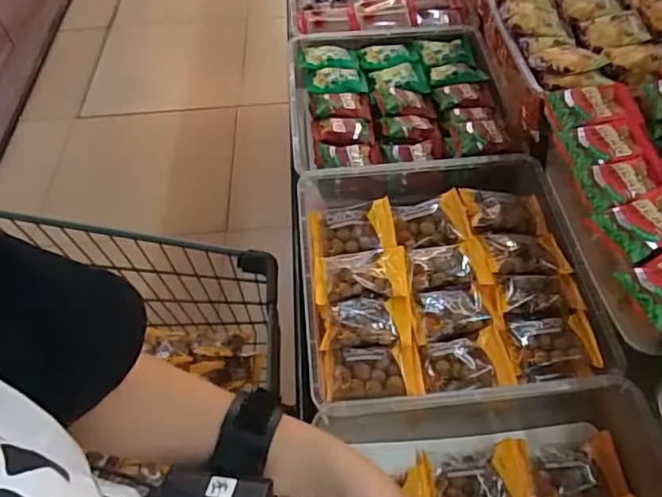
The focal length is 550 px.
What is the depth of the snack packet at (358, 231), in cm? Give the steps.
Edges: (309, 237), (395, 222)
True size ≈ 10.0 cm
Apparent size = √((395 - 309)² + (237 - 222)²) = 87 px
Distance from the camera = focal length × true size / apparent size = 550 × 10.0 / 87 = 63.2 cm
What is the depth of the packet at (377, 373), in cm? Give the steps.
Edges: (321, 376), (420, 371)
True size ≈ 9.8 cm
Apparent size = √((420 - 321)² + (376 - 371)²) = 99 px
Distance from the camera = focal length × true size / apparent size = 550 × 9.8 / 99 = 54.4 cm
